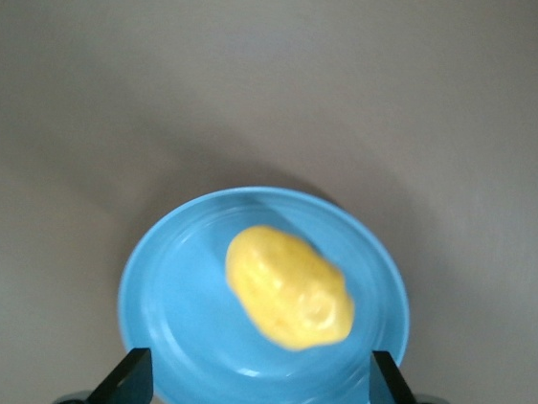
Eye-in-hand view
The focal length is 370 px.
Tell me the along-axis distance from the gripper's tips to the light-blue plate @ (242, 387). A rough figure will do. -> around 11 cm
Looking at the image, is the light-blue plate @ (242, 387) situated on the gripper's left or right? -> left
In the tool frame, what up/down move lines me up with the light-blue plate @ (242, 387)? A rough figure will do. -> down: 8 cm
